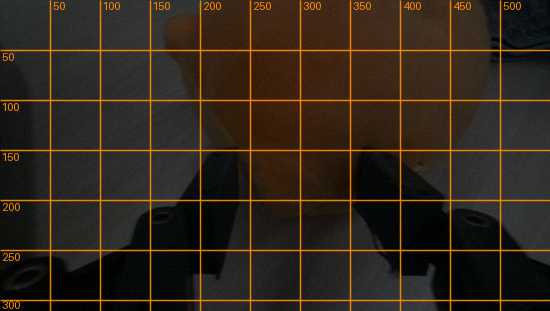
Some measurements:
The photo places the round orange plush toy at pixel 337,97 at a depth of 10.7 centimeters.
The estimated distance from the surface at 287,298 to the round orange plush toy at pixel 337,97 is 9.5 centimeters.
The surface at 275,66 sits 10.6 centimeters from the camera.
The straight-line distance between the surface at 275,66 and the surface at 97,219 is 12.6 centimeters.
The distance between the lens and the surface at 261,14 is 11.3 centimeters.
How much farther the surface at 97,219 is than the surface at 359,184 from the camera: 5.2 centimeters.
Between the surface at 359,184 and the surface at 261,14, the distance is 7.7 centimeters.
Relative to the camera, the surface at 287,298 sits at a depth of 13.2 centimeters.
